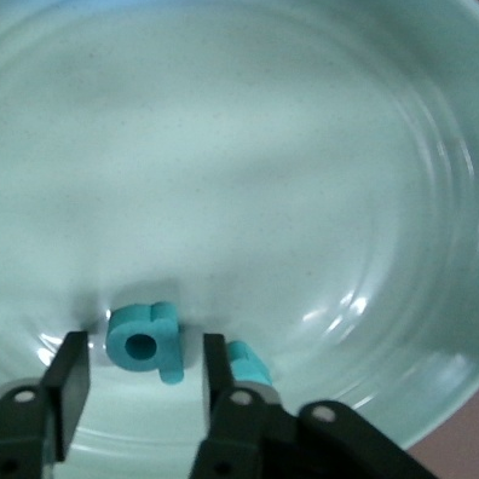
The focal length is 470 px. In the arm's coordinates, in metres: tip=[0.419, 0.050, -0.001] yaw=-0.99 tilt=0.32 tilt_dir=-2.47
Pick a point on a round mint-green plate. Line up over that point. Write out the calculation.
Round mint-green plate: pixel (232, 110)
Where the gripper would land: (147, 361)
Offset right in the picture ≈ 0.026 m
Offset up in the picture ≈ 0.089 m
Picture right, in the arm's axes = (cos(yaw), sin(yaw)) = (cos(-0.99), sin(-0.99)) = (0.549, -0.836)
Picture up, in the arm's axes = (-sin(yaw), cos(yaw)) = (0.836, 0.549)
Move = offset right × picture right + offset up × picture up = 0.026 × (0.549, -0.836) + 0.089 × (0.836, 0.549) = (0.089, 0.027) m
New position = tip + move = (0.419, 0.050) + (0.089, 0.027) = (0.508, 0.077) m
Length of the move = √(0.089² + 0.027²) = 0.093 m
Lined up to begin with (within 0.02 m)? 0.093 ≥ 0.02, so no
